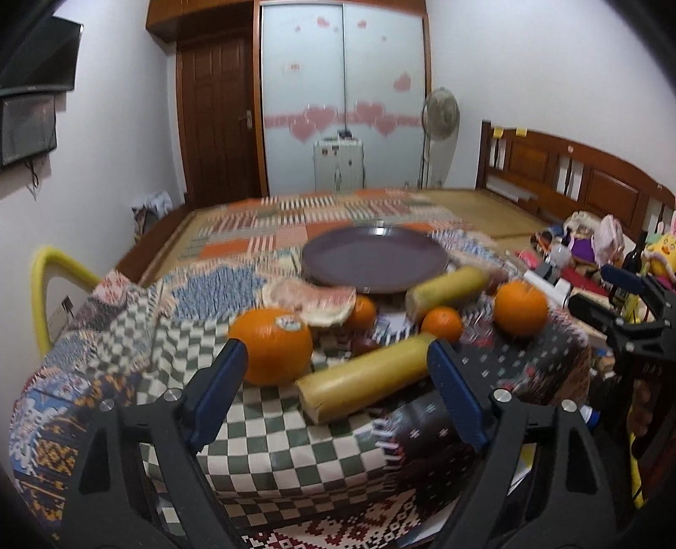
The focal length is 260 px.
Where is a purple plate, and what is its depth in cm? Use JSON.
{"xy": [376, 260], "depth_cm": 34.5}
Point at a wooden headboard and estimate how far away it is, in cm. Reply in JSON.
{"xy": [552, 176], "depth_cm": 97.8}
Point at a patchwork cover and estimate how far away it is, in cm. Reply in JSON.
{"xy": [355, 481], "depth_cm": 13.3}
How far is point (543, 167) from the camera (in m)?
1.019
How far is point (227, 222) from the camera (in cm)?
106.6
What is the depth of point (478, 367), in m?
0.190
